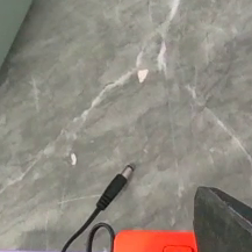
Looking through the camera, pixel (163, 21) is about 359 mm away.
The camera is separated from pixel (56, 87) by 366 mm.
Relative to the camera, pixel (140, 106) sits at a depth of 344 mm.
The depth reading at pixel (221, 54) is 341 mm.
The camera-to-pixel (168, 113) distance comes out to 338 mm.
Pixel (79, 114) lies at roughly 354 mm from the camera.
